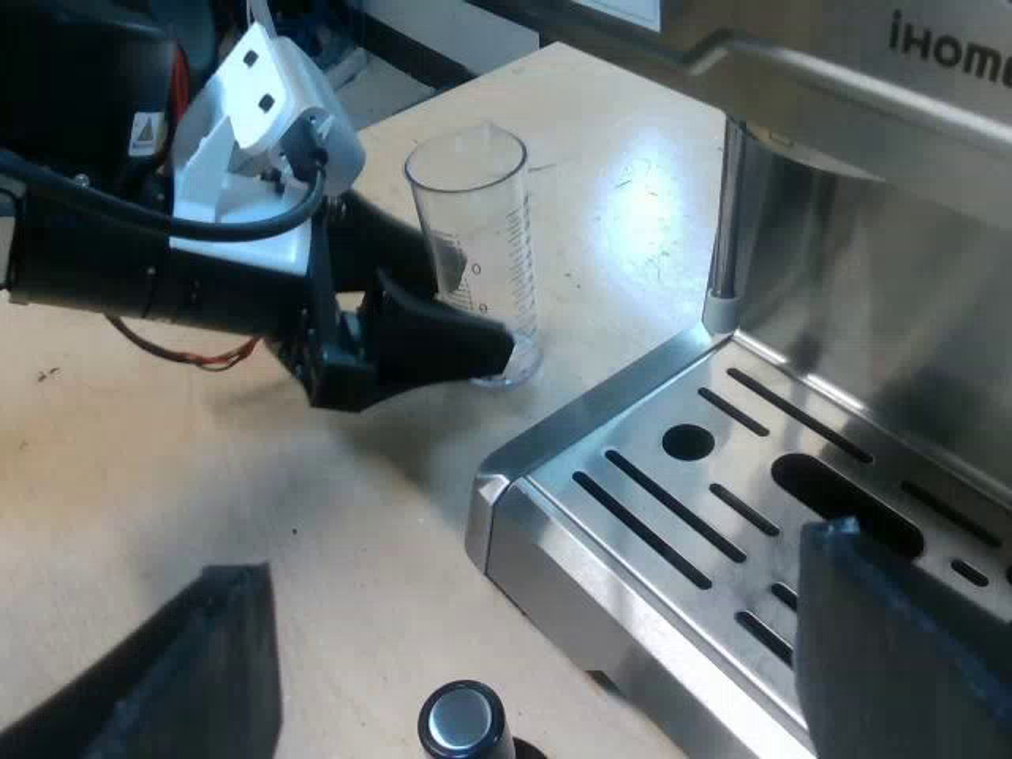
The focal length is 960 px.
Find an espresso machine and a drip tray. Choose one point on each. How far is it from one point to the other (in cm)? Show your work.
Espresso machine: at (756, 530), depth ≈ 32.5 cm
Drip tray: at (644, 544), depth ≈ 32.6 cm
Difference in the image plane ≈ 3.8 cm
Depth difference = 32.6 - 32.5 = 0.1 cm
Distance = √(difference in the image plane² + depth difference²) = √(3.8² + 0.1²) = 3.8 cm
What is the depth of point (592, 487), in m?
0.345
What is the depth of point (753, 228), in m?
0.343
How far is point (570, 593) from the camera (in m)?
0.329
